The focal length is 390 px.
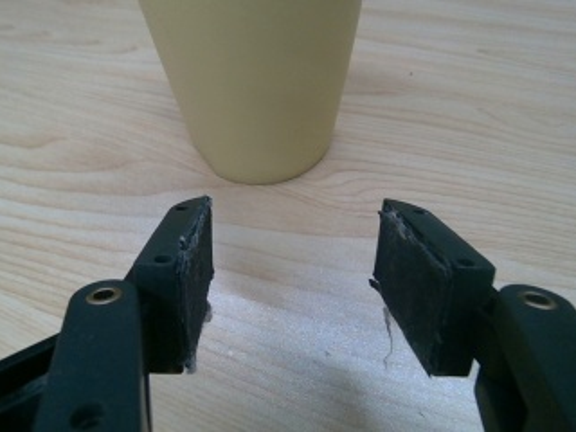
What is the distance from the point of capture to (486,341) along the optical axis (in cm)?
7.3

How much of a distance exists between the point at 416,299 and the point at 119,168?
0.160 meters

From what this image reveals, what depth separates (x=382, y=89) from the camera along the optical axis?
0.228m

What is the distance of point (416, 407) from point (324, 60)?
0.119m

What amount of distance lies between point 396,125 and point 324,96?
6.8 centimetres

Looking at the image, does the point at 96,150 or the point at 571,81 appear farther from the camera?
the point at 571,81

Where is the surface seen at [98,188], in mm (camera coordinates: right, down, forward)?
(-92, -14, 184)

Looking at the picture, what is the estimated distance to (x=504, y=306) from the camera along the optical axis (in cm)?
6.8

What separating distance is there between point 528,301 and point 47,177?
0.671ft

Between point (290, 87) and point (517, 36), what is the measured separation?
0.204 meters

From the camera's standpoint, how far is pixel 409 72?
0.781 feet

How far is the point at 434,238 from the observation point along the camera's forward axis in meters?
0.083

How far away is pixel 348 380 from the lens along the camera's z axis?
0.130 metres

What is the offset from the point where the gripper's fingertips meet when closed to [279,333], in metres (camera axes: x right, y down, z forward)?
(-0.005, 0.036, 0.027)

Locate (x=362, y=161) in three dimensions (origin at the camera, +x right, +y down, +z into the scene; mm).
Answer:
(36, -27, 192)

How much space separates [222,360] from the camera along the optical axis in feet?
0.438

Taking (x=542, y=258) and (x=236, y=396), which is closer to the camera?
(x=236, y=396)

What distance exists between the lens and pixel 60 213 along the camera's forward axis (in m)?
0.174

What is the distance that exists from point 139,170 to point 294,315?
0.108 metres

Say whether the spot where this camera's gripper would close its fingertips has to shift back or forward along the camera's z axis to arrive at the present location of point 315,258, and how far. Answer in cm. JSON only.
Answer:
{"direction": "forward", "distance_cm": 4.6}

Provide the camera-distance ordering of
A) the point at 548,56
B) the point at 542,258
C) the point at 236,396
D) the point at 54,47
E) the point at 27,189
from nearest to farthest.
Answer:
the point at 236,396, the point at 542,258, the point at 27,189, the point at 548,56, the point at 54,47

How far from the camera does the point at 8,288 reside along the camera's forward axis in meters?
0.151

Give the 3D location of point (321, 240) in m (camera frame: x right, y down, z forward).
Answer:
(0.013, 0.010, 0.163)

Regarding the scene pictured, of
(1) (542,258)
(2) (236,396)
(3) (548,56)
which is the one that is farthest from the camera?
(3) (548,56)

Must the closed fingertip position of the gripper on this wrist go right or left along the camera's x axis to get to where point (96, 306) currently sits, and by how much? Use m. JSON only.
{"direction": "left", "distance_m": 0.034}

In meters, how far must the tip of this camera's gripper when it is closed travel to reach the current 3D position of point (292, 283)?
0.044

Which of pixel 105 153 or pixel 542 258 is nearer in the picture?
pixel 542 258
